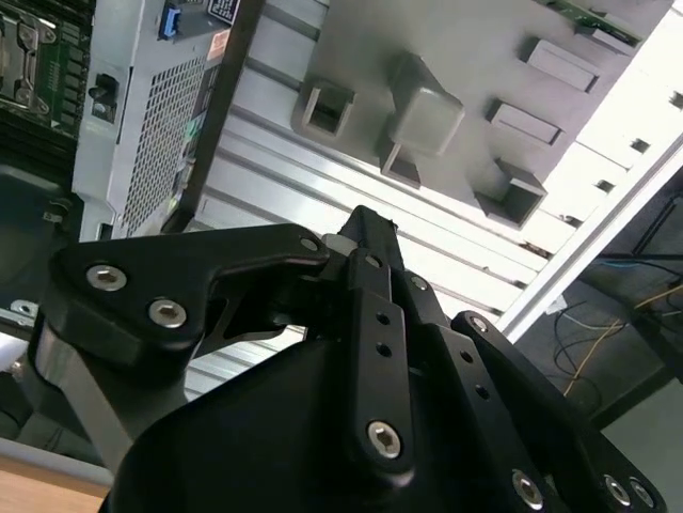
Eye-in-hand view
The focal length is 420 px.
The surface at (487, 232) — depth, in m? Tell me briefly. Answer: It's roughly 0.397 metres from the lens.
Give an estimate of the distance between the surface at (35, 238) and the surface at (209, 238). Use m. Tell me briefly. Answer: approx 0.289 metres
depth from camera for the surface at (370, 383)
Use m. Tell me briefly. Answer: Around 0.076 metres.
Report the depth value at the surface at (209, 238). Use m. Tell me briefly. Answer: Roughly 0.099 metres from the viewpoint.
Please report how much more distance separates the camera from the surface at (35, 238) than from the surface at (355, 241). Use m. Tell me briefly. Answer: Approximately 0.164 metres.
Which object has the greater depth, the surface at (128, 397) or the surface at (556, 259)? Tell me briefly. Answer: The surface at (556, 259) is further away.
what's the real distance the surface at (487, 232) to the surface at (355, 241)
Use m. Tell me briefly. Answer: About 0.284 metres.
